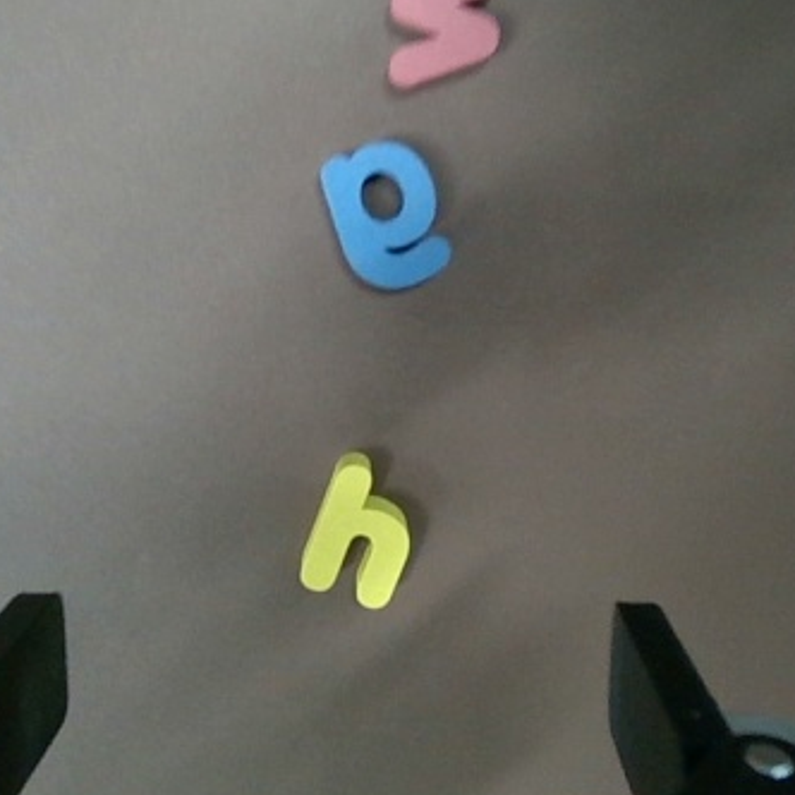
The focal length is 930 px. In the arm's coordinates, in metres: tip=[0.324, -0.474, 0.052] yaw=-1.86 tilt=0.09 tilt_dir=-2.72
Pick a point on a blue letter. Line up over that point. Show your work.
Blue letter: at (398, 250)
Where the gripper would land: (339, 518)
Gap right in the picture ~ 0.015 m
Gap up in the picture ~ 0.064 m
Picture right, in the arm's axes = (cos(yaw), sin(yaw)) = (cos(-1.86), sin(-1.86)) = (-0.285, -0.958)
Picture up, in the arm's axes = (-sin(yaw), cos(yaw)) = (0.958, -0.285)
Move = gap right * picture right + gap up * picture up = 0.015 * (-0.285, -0.958) + 0.064 * (0.958, -0.285) = (0.057, -0.033) m
Target = tip + move = (0.324, -0.474) + (0.057, -0.033) = (0.381, -0.507) m
Distance to move = sqrt(0.057**2 + (-0.033)**2) = 0.066 m
Lined up already (within 0.02 m)? 0.066 >= 0.02, so no
